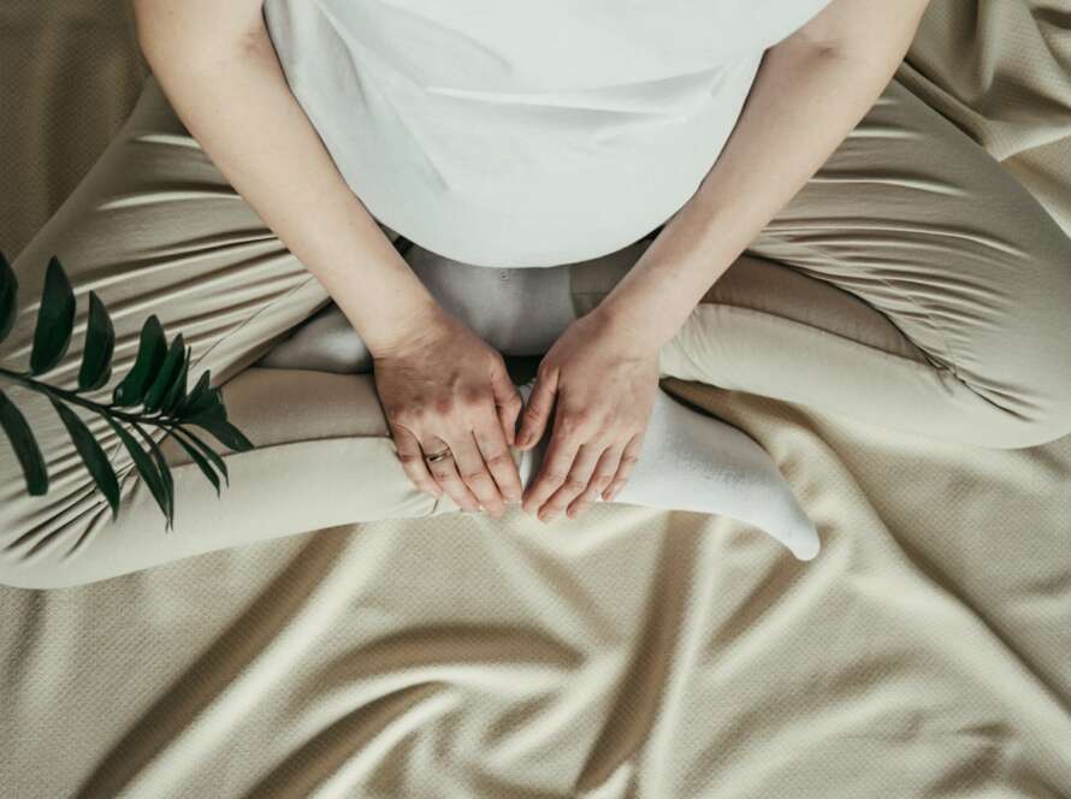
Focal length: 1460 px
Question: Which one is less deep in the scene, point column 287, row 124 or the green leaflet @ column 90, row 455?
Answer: The green leaflet @ column 90, row 455 is nearer.

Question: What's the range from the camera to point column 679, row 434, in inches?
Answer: It's roughly 49.1 inches from the lens.

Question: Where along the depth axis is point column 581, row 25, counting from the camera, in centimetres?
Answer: About 90.2 centimetres from the camera.

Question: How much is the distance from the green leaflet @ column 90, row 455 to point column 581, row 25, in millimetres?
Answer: Estimated: 392 millimetres.

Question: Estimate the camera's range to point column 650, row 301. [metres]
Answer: I'd estimate 1.149 metres.

